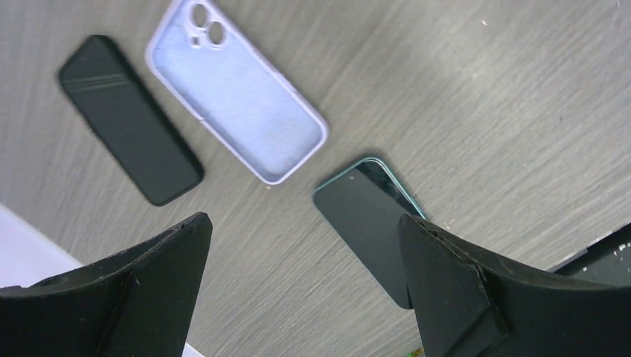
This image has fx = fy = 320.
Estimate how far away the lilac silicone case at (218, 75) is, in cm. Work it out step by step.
True span ≈ 15.8 cm
Opposite edges: (163, 17), (303, 163)
Apparent span = √((303 − 163)² + (163 − 17)²) = 202 px
Distance = focal length × true span ÷ apparent span = 320 × 15.8 ÷ 202 = 25.0 cm
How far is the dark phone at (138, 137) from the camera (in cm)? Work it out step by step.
True span ≈ 15.1 cm
Opposite edges: (76, 50), (180, 195)
Apparent span = √((180 − 76)² + (195 − 50)²) = 178 px
Distance = focal length × true span ÷ apparent span = 320 × 15.1 ÷ 178 = 27.1 cm
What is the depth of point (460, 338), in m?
0.090
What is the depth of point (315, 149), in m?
0.256
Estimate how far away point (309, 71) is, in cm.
24.1
